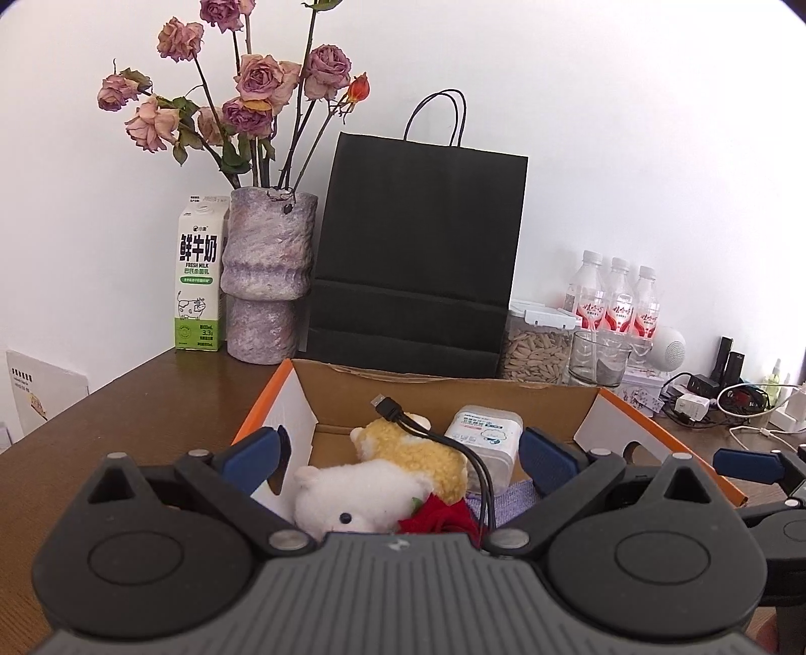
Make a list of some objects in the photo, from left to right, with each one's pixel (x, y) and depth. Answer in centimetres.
1. milk carton: [199, 300]; 49.7 cm
2. marbled stone vase: [267, 257]; 45.4 cm
3. cardboard box: [318, 404]; 34.5 cm
4. white plush toy: [370, 497]; 20.4 cm
5. black paper bag: [415, 264]; 47.1 cm
6. red fabric rose: [434, 516]; 20.3 cm
7. yellow plush toy: [445, 468]; 23.0 cm
8. white plastic container: [494, 435]; 29.6 cm
9. white plastic container: [537, 346]; 49.4 cm
10. clear water bottle: [586, 294]; 53.6 cm
11. clear water bottle: [618, 316]; 54.2 cm
12. cardboard box: [641, 387]; 47.6 cm
13. clear water bottle: [646, 311]; 54.3 cm
14. white round speaker: [667, 353]; 54.1 cm

